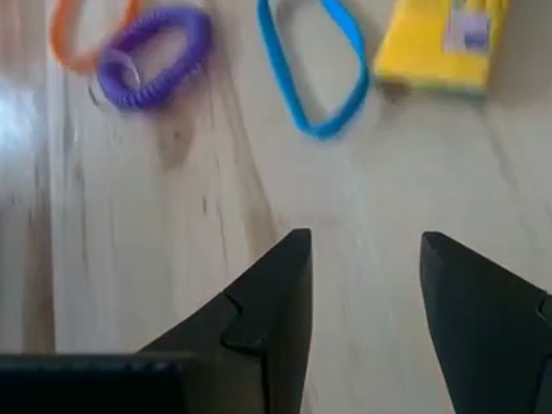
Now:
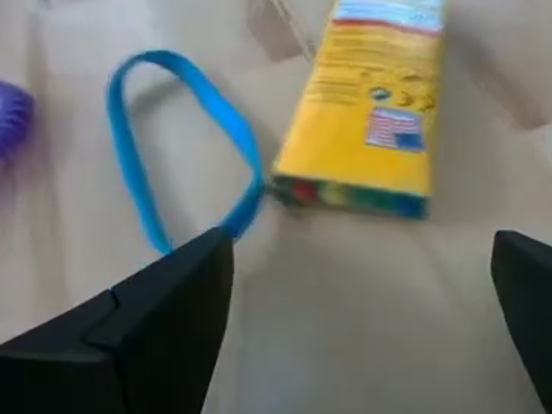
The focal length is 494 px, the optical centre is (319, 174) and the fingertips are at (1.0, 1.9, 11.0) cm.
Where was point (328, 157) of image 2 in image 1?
[412, 57]
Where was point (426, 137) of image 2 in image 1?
[494, 33]
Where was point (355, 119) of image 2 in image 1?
[436, 22]
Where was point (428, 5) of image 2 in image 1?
out of view
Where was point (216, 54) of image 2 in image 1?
out of view
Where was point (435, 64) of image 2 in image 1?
out of view
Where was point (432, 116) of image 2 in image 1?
[504, 10]
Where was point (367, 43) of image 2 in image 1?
out of view
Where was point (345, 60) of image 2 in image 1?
out of view
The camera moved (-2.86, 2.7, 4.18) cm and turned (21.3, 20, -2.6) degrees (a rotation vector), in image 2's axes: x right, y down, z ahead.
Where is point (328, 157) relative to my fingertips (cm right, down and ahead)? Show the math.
Match in image 1: (412, 57)
Lens distortion: small
Corrected for the turn = (412, 57) rotated by (-21.3, -20, 2.6) degrees = (237, 245)
Disparity in x = 237 - 328 = -91 px
Pixels from centre = 237 - 319 = -82 px
Depth = (focal length × move right - pixels from centre × move ahead) / disparity = (494 × (-2.86) - (-82) × 4.18) / (-91) = (-1412.84 - (-342.76)) / (-91) = -1070.08 / (-91) = 11.8 cm
Right of the camera = (x - centre x) × depth / focal length = (328 - 319) × 11.8 / 494 = 0.2 cm
Down from the camera = (y - centre y) × depth / focal length = (157 - 174) × 11.8 / 494 = -0.4 cm
From the fingertips = (right, down, depth) - fingertips = (0.2, -0.4, 11.8) - (1.0, 1.9, 11.0) = (-0.8, -2.3, 0.8) cm
Would closing now pinch that exact spot? no
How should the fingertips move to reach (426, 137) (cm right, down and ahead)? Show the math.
Match in image 1: (494, 33)
Lens distortion: small
Corrected for the turn = (494, 33) rotated by (-21.3, -20, 2.6) degrees = (312, 228)
Disparity in x = 312 - 426 = -114 px
Pixels from centre = 312 - 319 = -7 px
Depth = (focal length × move right - pixels from centre × move ahead) / disparity = (494 × (-2.86) - (-7) × 4.18) / (-114) = (-1412.84 - (-29.26)) / (-114) = -1383.58 / (-114) = 12.1 cm
Right of the camera = (x - centre x) × depth / focal length = (426 - 319) × 12.1 / 494 = 2.6 cm
Down from the camera = (y - centre y) × depth / focal length = (137 - 174) × 12.1 / 494 = -0.9 cm
From the fingertips = (right, down, depth) - fingertips = (2.6, -0.9, 12.1) - (1.0, 1.9, 11.0) = (1.6, -2.8, 1.1) cm
Would closing now pinch that exact spot? no
